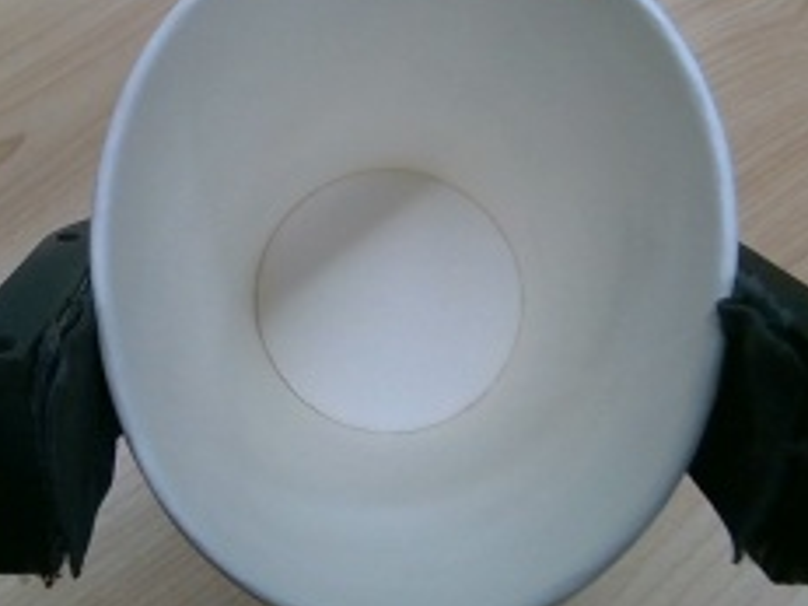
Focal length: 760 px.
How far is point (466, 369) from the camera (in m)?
0.136
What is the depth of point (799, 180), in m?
0.205
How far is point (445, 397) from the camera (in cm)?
13.7
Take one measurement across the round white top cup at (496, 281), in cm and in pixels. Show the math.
True span ≈ 6.8 cm
Edge pixels: (96, 215), (714, 318)
Span in pixels = √((714 - 96)² + (318 - 215)²) = 627 px
